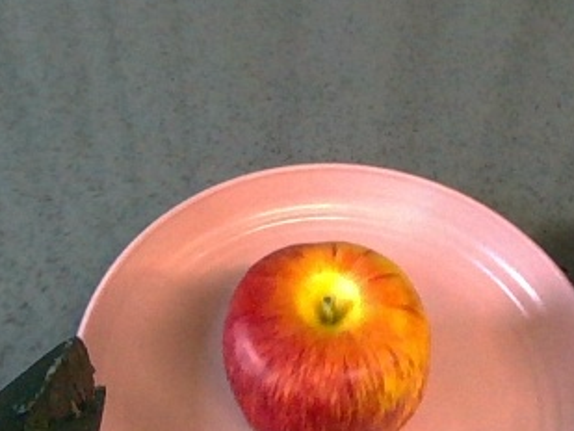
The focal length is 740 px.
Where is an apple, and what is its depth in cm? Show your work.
Position in the image: (326, 322)
Endpoints: (223, 352), (430, 352)
Apparent size = 430 - 223 = 207 px
Actual size ≈ 6.5 cm
Depth = focal length * actual size / apparent size = 740 * 6.5 / 207 = 23.2 cm
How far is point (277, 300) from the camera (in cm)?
23.3
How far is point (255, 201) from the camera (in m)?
0.325
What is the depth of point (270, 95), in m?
0.419
